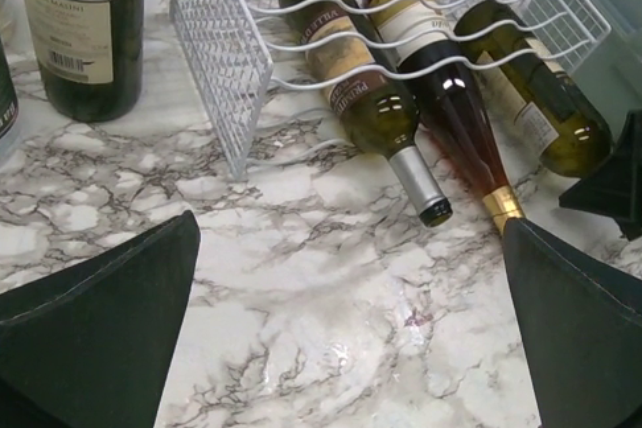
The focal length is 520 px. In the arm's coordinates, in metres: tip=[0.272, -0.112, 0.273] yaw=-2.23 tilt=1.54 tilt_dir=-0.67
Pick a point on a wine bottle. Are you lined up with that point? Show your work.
Wine bottle: pixel (445, 94)
Where the gripper would land, going straight down: (232, 420)
Error right in the image ≈ 0.152 m
Error up in the image ≈ 0.291 m
Image right, in the arm's axes = (cos(yaw), sin(yaw)) = (cos(-2.23), sin(-2.23)) = (-0.612, -0.790)
Image up, in the arm's axes = (-sin(yaw), cos(yaw)) = (0.790, -0.612)
Move = error right × image right + error up × image up = 0.152 × (-0.612, -0.790) + 0.291 × (0.790, -0.612) = (0.137, -0.298) m
Target = tip + move = (0.272, -0.112) + (0.137, -0.298) = (0.409, -0.410) m
Length of the move = √(0.137² + (-0.298)²) = 0.328 m
Lined up (within 0.02 m)? 0.328 ≥ 0.02, so no
